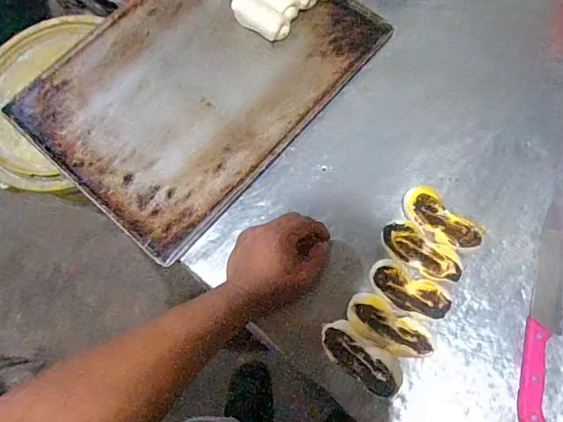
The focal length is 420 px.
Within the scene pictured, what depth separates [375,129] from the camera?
55.9cm

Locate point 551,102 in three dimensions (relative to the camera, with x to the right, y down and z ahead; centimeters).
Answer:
(35.9, -14.4, 54.0)

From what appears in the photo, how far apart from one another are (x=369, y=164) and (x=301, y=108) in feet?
0.392

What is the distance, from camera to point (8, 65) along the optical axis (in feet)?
3.308

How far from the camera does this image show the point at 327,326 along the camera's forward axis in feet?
1.543

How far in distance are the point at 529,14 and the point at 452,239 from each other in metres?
0.356

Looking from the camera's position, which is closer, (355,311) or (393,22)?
(355,311)

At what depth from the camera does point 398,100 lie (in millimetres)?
564

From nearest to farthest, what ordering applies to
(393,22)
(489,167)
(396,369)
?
1. (396,369)
2. (489,167)
3. (393,22)

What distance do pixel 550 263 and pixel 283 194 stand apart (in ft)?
1.102

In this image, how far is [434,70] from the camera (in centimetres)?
56.9

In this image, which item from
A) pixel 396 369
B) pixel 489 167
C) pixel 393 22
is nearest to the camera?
pixel 396 369

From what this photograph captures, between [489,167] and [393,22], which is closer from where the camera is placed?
[489,167]

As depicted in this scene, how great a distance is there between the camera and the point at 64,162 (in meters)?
0.565

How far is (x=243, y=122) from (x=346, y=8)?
0.232 m

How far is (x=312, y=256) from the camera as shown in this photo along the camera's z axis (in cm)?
47.9

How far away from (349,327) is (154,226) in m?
0.266

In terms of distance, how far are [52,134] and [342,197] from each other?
39.8 cm

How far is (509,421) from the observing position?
446 millimetres

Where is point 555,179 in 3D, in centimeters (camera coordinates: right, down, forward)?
(35.0, -4.0, 52.0)

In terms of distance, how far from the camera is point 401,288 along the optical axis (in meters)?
0.476

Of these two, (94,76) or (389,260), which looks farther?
(94,76)

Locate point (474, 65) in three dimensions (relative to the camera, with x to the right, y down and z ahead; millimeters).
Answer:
(266, -201, 566)
